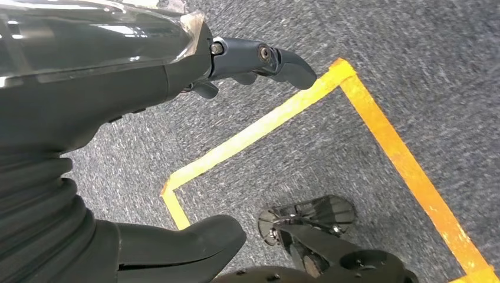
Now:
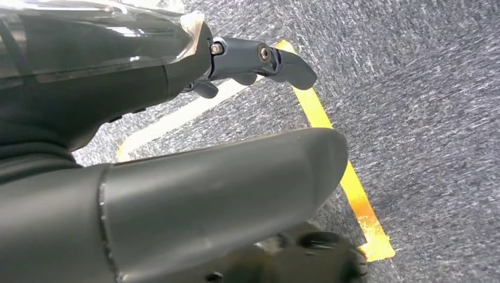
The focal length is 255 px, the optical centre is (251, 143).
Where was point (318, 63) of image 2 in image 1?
[381, 79]
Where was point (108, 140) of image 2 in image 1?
[150, 178]
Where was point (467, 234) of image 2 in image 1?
out of view
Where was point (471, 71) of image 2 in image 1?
out of view
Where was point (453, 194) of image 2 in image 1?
out of view
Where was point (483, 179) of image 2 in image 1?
out of view
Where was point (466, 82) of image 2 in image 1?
out of view
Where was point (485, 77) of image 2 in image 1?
out of view
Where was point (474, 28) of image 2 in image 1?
out of view
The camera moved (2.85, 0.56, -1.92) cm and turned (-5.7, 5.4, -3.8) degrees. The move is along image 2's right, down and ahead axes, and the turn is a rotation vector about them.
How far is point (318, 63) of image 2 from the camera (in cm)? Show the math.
In image 1: (381, 79)
Lens distortion: small
Without the rotation = (381, 79) rotated by (5.7, -5.4, 3.8) degrees = (360, 63)
Disparity in x = 360 - 318 = 42 px
Pixels from centre = 360 - 251 = 109 px
Depth = (focal length · move right - pixels from centre · move ahead) / disparity = (255 · 2.85 - 109 · (-1.92)) / 42 = (726.75 - (-209.28)) / 42 = 936.03 / 42 = 22.3 cm
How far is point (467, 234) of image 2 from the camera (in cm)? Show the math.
In image 1: out of view, so can't triangulate
Depth ≈ 21.1 cm
